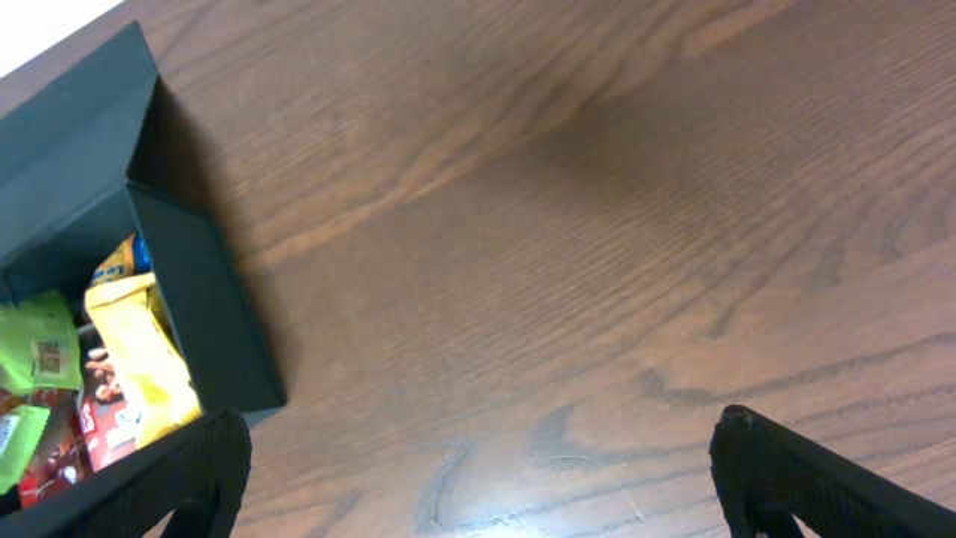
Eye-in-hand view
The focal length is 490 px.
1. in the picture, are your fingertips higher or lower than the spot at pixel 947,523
higher
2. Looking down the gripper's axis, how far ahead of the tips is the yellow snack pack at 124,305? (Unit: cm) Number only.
20.7
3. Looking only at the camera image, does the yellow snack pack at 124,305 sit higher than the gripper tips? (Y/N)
Y
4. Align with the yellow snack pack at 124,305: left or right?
left
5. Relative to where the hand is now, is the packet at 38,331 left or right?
left
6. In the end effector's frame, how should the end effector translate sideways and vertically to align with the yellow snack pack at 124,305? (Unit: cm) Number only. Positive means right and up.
[-23.4, -8.5]
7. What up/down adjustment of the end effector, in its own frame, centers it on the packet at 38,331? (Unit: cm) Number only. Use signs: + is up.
-10.6
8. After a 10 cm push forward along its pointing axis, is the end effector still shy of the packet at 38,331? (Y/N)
Y
